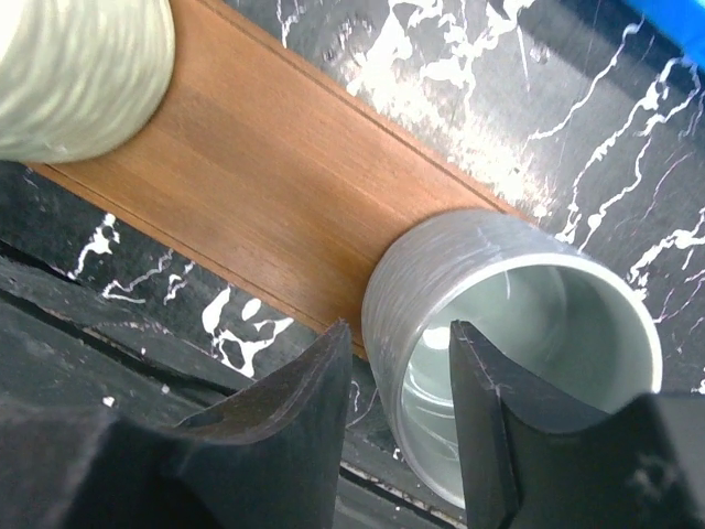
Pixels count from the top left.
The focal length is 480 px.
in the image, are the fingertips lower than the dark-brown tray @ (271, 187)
Yes.
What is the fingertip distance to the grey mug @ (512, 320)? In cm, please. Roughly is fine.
I estimate 12 centimeters.
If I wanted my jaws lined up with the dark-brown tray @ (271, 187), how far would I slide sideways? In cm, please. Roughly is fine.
It comes to 5 centimeters to the left.
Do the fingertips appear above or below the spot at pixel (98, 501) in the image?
The fingertips appear above the spot at pixel (98, 501) in the image.
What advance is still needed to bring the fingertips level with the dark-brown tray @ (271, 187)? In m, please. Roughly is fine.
Around 0.08 meters forward.
